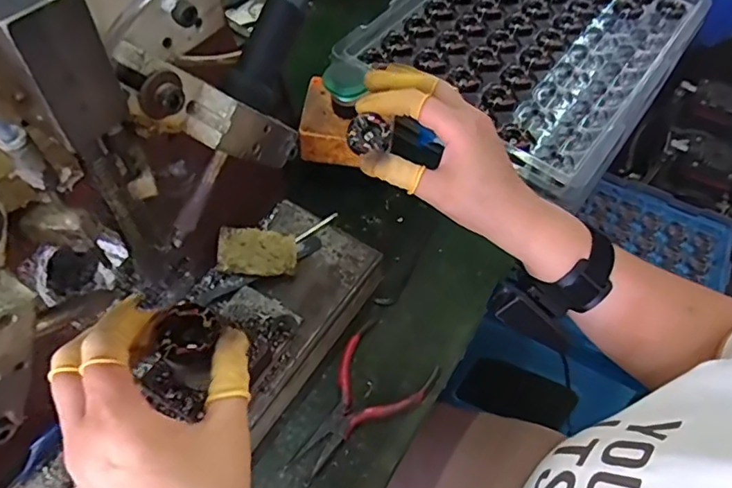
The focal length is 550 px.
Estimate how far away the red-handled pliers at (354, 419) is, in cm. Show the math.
Edge pixels: (289, 463), (439, 368)
Real size across the view: about 12.8 cm
Size in the image = sqrt((439 - 289)^2 + (463 - 368)^2) = 178 px
Distance from the camera = focal length * real size / size in the image = 550 * 12.8 / 178 = 39.6 cm
